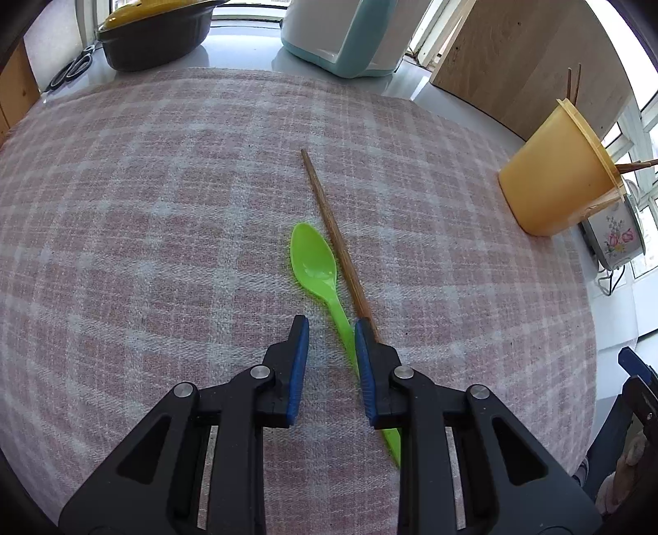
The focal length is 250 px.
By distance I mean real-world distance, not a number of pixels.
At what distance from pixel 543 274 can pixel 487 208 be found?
0.111 m

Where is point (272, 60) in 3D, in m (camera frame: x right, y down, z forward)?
(-0.068, -0.236, 0.226)

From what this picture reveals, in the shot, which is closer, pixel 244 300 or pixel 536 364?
pixel 244 300

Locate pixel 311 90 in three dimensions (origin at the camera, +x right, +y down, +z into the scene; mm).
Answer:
(-18, -168, 210)

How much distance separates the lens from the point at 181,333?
10.8cm

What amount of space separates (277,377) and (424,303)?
0.364ft

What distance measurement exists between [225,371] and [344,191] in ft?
0.435

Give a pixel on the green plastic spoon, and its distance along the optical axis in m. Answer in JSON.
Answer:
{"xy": [315, 261], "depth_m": 0.138}

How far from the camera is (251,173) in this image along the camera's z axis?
15.5 centimetres

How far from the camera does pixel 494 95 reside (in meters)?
0.317

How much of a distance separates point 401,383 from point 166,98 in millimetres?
271

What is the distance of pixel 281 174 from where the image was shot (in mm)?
160

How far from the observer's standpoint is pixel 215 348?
0.111 meters

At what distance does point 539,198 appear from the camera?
0.630ft

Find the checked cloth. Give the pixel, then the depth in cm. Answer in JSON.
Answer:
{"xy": [144, 206], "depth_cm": 12.5}

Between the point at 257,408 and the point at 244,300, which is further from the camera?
the point at 244,300

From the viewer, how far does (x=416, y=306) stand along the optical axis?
0.494 ft

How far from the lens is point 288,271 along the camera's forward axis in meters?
0.137

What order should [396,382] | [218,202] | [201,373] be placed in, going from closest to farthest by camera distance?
[396,382] < [201,373] < [218,202]
